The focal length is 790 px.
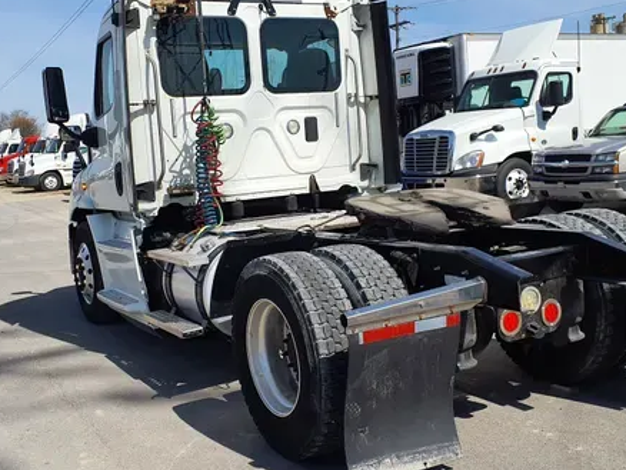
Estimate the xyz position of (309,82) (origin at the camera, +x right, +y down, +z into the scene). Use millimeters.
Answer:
(-30, -1255, 6435)

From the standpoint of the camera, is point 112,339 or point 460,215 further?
point 112,339

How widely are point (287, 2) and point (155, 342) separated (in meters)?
3.06

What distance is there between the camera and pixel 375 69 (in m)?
6.57

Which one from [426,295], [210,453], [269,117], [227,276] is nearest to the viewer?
[426,295]

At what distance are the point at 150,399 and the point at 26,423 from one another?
0.78m

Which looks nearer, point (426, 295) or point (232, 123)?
point (426, 295)

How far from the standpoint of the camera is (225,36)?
6073mm

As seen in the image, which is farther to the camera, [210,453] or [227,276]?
[227,276]

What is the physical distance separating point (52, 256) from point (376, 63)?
806 centimetres

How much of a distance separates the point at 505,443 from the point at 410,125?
14.5 metres

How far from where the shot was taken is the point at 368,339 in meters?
3.50

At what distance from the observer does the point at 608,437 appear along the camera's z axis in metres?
4.21

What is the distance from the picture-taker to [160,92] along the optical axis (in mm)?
5862

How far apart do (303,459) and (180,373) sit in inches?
80.4

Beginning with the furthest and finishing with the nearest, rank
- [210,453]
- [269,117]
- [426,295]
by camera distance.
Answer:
[269,117] > [210,453] > [426,295]

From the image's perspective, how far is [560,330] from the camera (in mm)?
4528

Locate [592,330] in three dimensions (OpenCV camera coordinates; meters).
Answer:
(1.57, 0.54, 4.54)

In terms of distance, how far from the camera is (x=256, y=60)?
20.3 ft

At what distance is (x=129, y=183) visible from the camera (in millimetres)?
5849

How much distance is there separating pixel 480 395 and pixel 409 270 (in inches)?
45.2

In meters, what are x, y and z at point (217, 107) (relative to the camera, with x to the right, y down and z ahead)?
(-0.74, -0.99, 6.07)

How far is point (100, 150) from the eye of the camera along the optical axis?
685 centimetres
